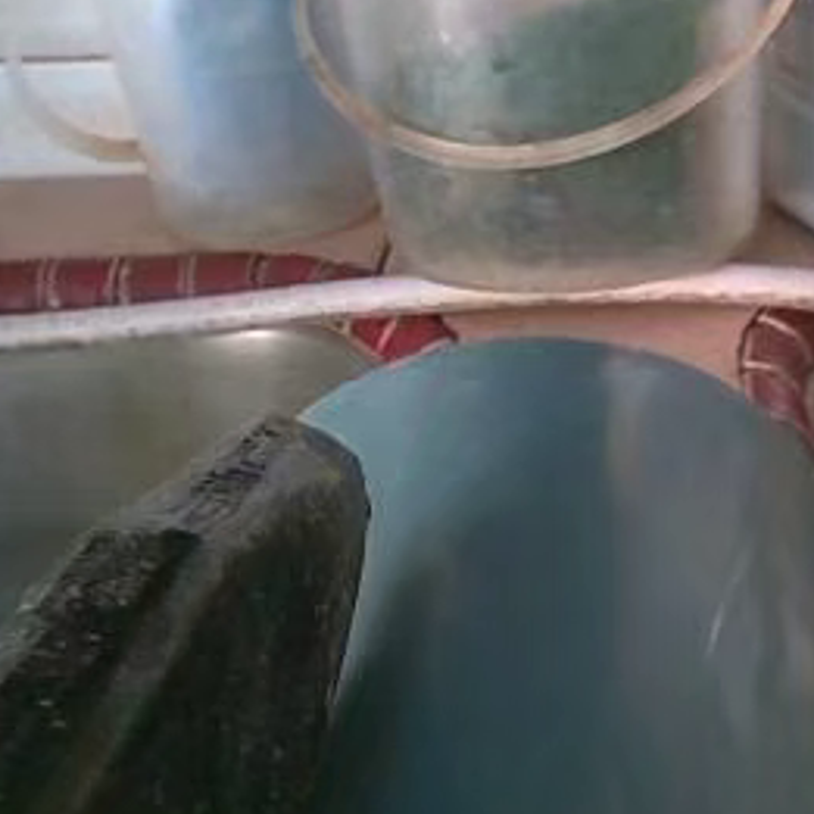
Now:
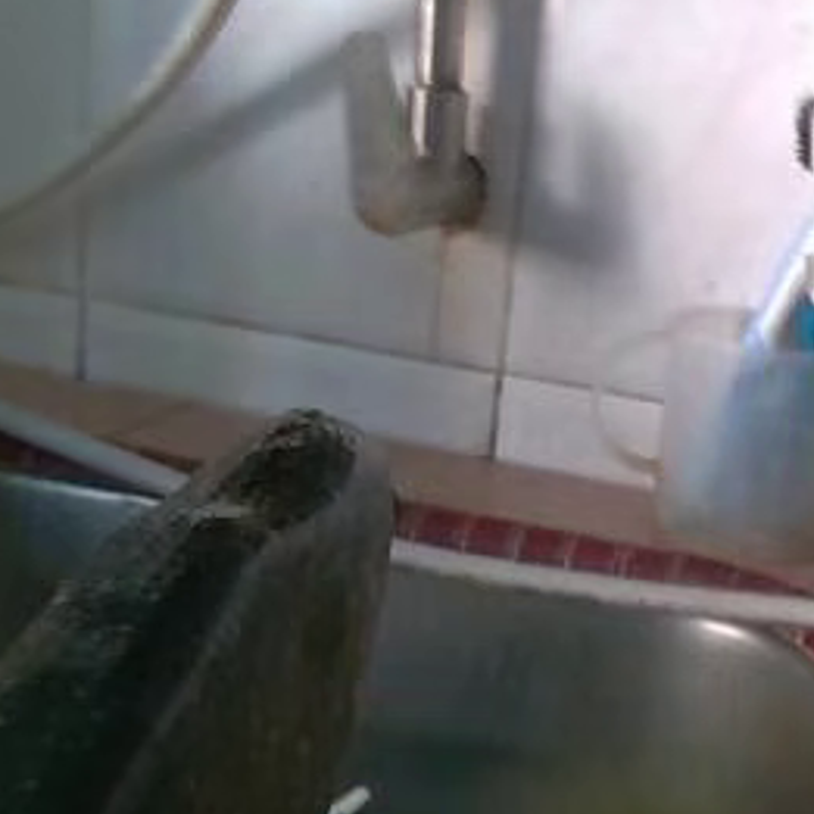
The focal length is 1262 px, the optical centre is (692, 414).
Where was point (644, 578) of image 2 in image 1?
[148, 298]
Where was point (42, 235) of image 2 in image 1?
out of view
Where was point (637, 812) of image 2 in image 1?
hidden
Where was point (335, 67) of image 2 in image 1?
out of view
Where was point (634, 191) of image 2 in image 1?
out of view
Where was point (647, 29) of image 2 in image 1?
out of view
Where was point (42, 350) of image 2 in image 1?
out of view
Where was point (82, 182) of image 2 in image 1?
out of view
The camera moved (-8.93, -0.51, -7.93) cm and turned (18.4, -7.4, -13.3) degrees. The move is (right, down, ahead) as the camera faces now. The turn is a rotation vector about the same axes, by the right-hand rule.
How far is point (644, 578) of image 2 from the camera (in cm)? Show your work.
Match in image 1: (148, 298)
Lens distortion: small
Without the rotation = (148, 298) rotated by (-18.4, 7.4, 13.3) degrees = (322, 601)
Parallax in x = 322 − 644 = -322 px
Pixels from centre = 322 − 692 = -370 px
Depth = (focal length × move right − pixels from centre × move ahead) ÷ parallax = (1262 × (-8.93) − (-370) × (-7.93)) ÷ (-322) = (-11269.66 − 2934.1) ÷ (-322) = -14203.76 ÷ (-322) = 44.1 cm
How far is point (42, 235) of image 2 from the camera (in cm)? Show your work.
Match in image 1: out of view, so can't triangulate
Depth by eye ≈ 53.5 cm
